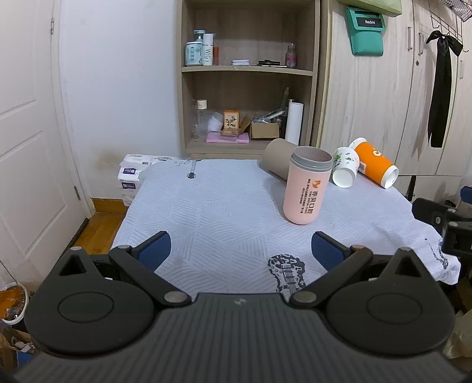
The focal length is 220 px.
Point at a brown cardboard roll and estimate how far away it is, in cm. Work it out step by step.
Pixel: (276, 160)
Edge pixels: (273, 172), (283, 139)
Apparent size = sqrt((283 - 273)^2 + (172 - 139)^2) = 34 px
True size ≈ 7.5 cm
Distance = focal length * true size / apparent size = 220 * 7.5 / 34 = 48.5 cm
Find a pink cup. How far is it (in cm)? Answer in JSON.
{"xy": [310, 168], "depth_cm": 28.3}
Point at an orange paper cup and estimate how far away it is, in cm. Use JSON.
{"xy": [376, 166], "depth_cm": 45.4}
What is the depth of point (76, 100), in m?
1.002
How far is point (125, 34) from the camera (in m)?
0.855
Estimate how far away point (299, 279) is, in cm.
25.0
